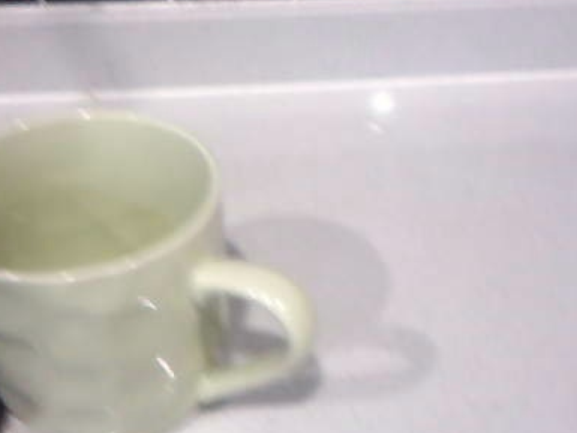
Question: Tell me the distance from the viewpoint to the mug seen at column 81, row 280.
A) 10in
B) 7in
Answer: B

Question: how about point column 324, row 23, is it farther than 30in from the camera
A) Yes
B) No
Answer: B

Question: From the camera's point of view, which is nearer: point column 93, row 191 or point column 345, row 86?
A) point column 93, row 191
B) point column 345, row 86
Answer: A

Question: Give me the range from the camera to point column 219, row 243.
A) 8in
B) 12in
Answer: A

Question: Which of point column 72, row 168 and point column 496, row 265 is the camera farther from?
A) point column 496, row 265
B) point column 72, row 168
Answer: A

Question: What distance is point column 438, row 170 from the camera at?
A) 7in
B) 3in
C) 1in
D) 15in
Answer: D

